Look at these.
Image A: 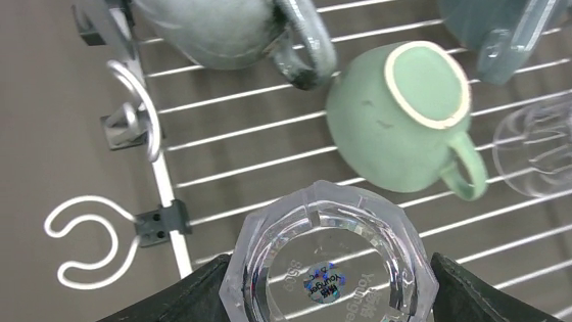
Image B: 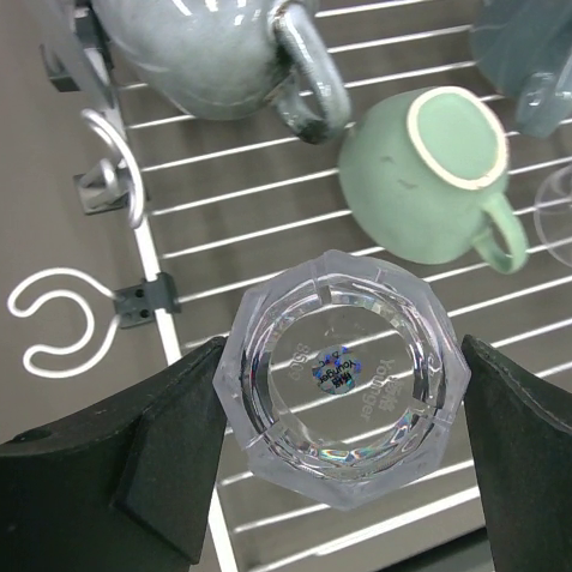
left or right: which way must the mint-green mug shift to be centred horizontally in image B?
left
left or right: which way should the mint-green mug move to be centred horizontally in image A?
left
